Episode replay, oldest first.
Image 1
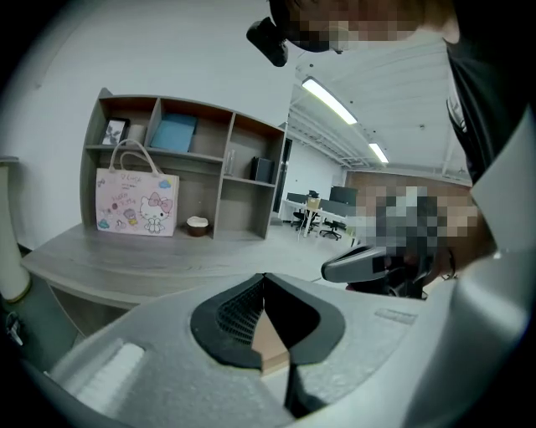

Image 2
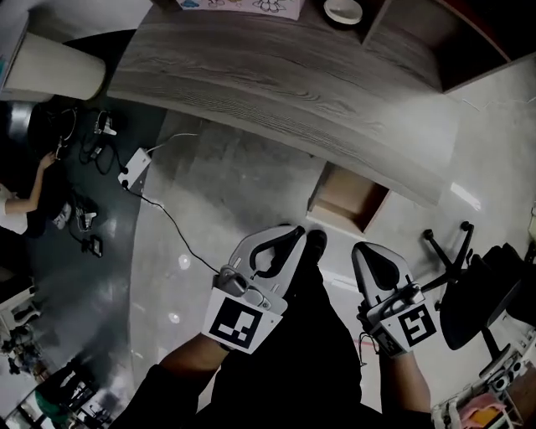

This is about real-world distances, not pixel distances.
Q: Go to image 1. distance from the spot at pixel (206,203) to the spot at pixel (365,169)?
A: The actual distance between the spot at pixel (206,203) and the spot at pixel (365,169) is close to 546.5cm.
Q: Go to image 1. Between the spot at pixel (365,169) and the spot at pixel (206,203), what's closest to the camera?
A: In the comparison between the spot at pixel (365,169) and the spot at pixel (206,203), the closer to the camera is the spot at pixel (206,203).
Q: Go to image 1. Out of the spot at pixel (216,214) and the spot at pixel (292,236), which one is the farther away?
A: Given the spot at pixel (216,214) and the spot at pixel (292,236), the farther one from the lens is the spot at pixel (292,236).
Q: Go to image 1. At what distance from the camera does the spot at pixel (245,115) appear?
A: The spot at pixel (245,115) is at a depth of 46.3cm.
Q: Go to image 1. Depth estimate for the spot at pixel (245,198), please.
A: Along the camera's viewing axis, the spot at pixel (245,198) is 66.3cm out.
